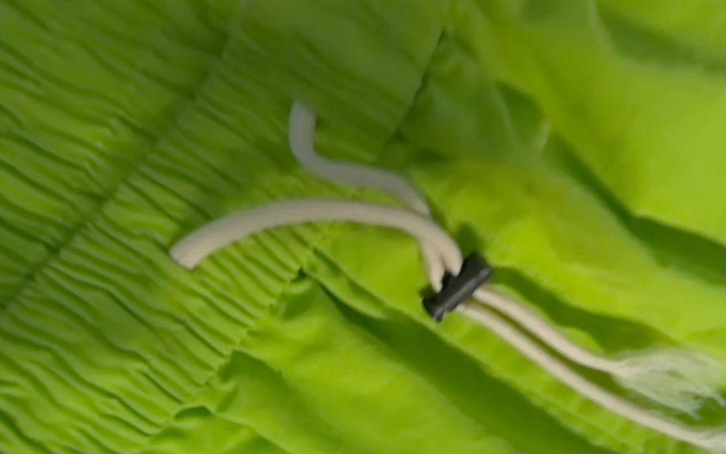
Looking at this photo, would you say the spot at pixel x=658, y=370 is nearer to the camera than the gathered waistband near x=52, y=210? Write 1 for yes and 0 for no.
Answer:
0
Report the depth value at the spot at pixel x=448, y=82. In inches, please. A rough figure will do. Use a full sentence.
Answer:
The camera is separated from the spot at pixel x=448, y=82 by 5 in.
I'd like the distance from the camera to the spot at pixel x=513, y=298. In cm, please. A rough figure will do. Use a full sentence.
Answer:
Looking through the camera, the spot at pixel x=513, y=298 is about 14 cm away.
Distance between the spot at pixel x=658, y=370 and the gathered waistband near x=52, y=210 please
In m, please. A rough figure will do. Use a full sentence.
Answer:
The distance separating the spot at pixel x=658, y=370 and the gathered waistband near x=52, y=210 is roughly 0.19 m.
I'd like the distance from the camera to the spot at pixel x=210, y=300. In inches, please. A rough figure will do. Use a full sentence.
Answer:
The camera is separated from the spot at pixel x=210, y=300 by 5 in.
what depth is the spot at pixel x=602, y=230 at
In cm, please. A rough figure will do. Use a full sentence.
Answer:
Relative to the camera, the spot at pixel x=602, y=230 sits at a depth of 14 cm.
